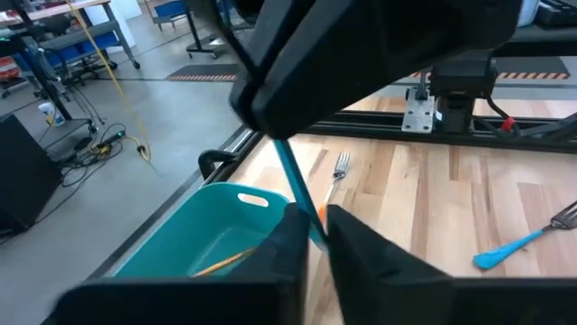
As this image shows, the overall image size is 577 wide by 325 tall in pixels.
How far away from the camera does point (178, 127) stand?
113.73 inches

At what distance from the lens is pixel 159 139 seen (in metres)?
2.757

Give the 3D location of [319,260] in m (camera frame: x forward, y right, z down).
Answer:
(0.369, 0.036, 0.120)

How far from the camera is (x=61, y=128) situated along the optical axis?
3.030m

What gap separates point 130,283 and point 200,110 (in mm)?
3289

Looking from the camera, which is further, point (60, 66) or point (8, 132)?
point (60, 66)

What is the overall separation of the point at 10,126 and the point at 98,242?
112.7cm

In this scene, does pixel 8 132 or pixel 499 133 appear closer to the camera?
pixel 499 133

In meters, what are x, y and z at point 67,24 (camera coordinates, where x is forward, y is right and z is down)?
(3.943, -3.056, -1.922)

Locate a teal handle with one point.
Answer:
[293, 176]

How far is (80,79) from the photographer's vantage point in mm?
4775

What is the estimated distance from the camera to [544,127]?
0.447 metres

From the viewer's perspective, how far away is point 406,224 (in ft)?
1.282

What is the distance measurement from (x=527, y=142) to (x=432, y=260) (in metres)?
0.279

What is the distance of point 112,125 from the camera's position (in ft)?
10.334

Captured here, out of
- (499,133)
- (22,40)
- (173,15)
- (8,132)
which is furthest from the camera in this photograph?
(173,15)

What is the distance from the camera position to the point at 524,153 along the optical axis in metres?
0.461

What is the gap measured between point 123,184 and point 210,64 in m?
2.701
